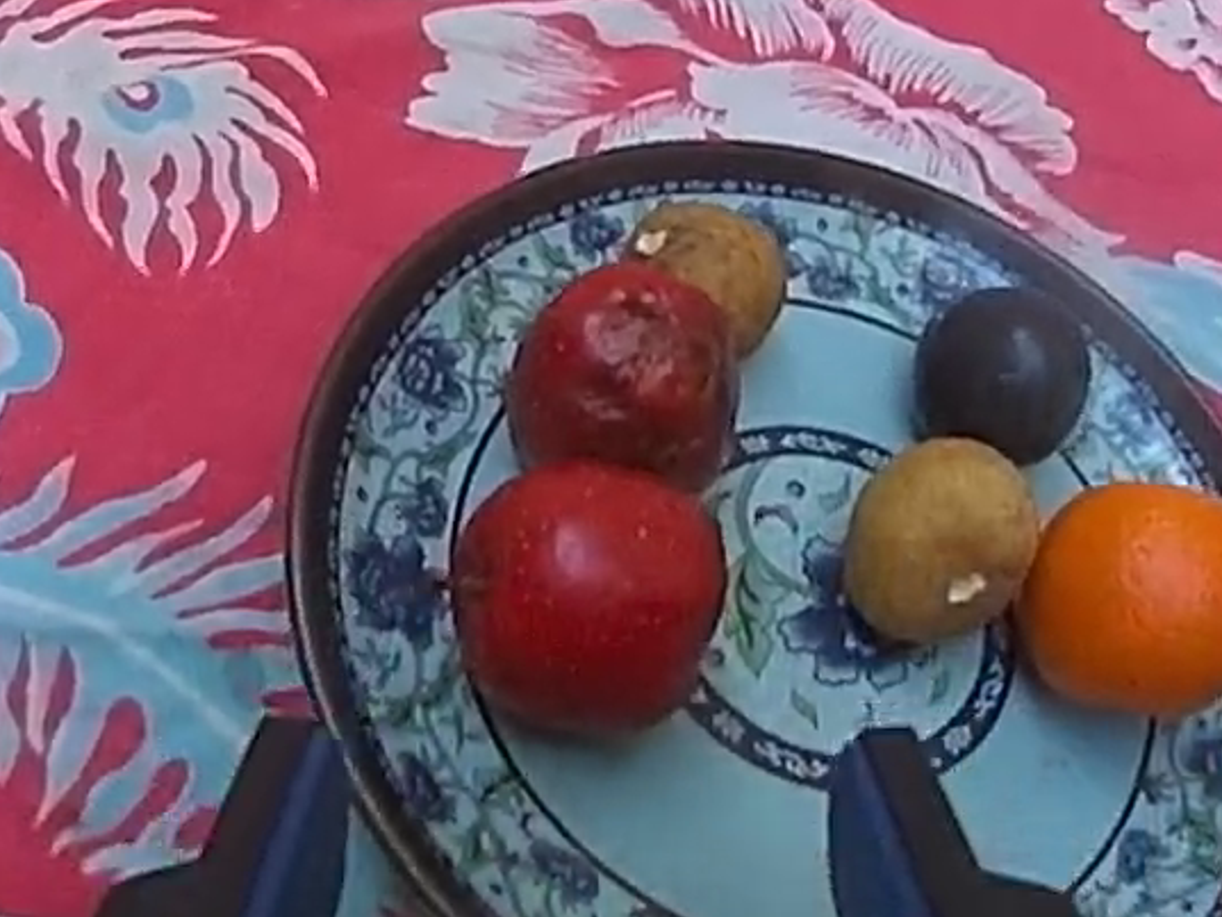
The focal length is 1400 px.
If I tell someone standing where the camera is to look left of the mottled red fruit located at 590,576 to find the orange located at 1148,608, is that correct advice?
No.

Setting something down next to the mottled red fruit located at 590,576 but not between the mottled red fruit located at 590,576 and the orange located at 1148,608, which side of the mottled red fruit located at 590,576 should it go, left or right?
Left.

